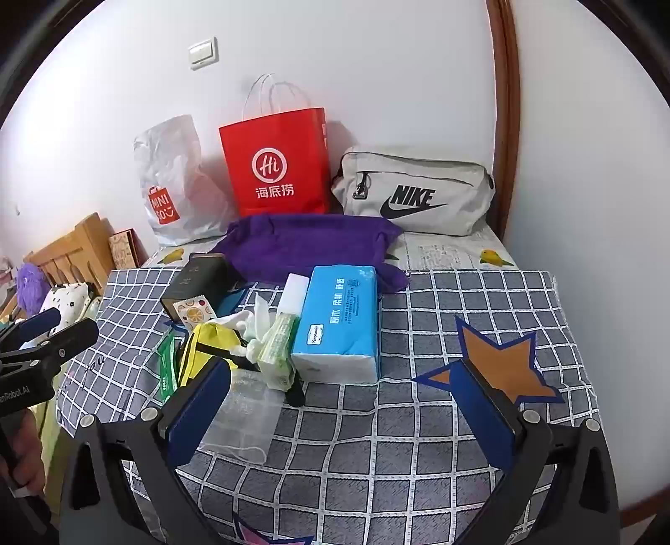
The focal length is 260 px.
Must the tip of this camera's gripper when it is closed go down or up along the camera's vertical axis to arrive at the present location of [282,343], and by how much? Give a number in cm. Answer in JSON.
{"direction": "down", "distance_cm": 2.4}

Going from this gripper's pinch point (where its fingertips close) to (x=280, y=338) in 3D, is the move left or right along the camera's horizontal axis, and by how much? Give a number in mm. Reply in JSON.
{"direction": "left", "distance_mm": 64}

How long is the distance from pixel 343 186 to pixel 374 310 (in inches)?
14.83

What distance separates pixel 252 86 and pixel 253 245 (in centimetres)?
43.5

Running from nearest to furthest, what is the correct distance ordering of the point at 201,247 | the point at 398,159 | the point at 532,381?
the point at 532,381, the point at 398,159, the point at 201,247

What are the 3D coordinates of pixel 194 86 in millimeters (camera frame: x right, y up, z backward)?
(-409, 560, -474)

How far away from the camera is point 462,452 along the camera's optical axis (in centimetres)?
19.8

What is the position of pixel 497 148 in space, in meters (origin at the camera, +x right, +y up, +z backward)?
(0.445, 0.387, -0.555)

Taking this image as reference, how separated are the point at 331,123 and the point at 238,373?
0.606 metres

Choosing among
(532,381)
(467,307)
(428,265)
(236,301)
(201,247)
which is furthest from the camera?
(201,247)

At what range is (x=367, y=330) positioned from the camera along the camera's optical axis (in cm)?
27.1

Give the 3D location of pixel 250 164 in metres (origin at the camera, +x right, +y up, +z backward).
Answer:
(-0.210, 0.281, -0.526)

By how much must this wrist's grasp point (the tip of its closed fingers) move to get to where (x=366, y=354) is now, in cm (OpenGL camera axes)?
(2.5, -3.3, -12.2)

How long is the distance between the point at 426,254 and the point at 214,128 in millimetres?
650

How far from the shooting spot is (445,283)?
390 mm

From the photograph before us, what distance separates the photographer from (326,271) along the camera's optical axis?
1.175ft

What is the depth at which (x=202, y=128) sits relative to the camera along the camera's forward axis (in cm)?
55.9

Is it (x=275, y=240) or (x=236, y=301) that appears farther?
(x=275, y=240)

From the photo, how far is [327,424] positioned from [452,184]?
0.510 metres

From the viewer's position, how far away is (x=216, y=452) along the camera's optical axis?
0.705 ft

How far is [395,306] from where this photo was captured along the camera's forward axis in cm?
37.1

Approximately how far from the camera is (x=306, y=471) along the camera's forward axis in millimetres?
193

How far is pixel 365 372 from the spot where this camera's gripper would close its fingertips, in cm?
15.1

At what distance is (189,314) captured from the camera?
0.337 metres

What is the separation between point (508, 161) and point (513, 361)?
577 millimetres

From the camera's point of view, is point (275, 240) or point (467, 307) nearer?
point (467, 307)

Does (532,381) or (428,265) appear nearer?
(532,381)
